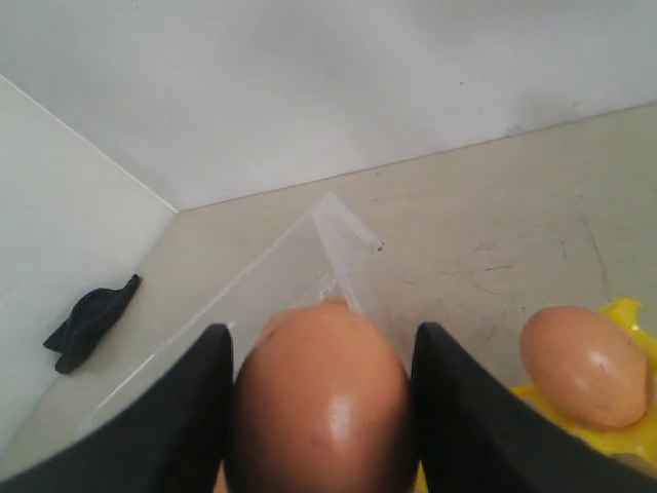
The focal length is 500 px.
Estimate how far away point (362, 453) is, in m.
0.090
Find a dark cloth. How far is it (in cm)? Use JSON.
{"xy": [101, 307], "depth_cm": 94.0}
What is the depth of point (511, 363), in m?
0.293
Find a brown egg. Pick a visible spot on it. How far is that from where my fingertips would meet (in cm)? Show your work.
Where the fingertips would meet: pixel (324, 359), depth ≈ 12.0 cm
Brown egg: pixel (580, 358), depth ≈ 19.8 cm
Forward = object depth - fingertip depth = 19.8 - 12.0 = 7.8 cm
Right of the fingertips ≈ 9.9 cm
Down from the fingertips ≈ 2.0 cm
Total distance = √(forward² + right² + down²) = √(7.8² + 9.9² + 2.0²) = 12.8 cm
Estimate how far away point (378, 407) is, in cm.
9.5
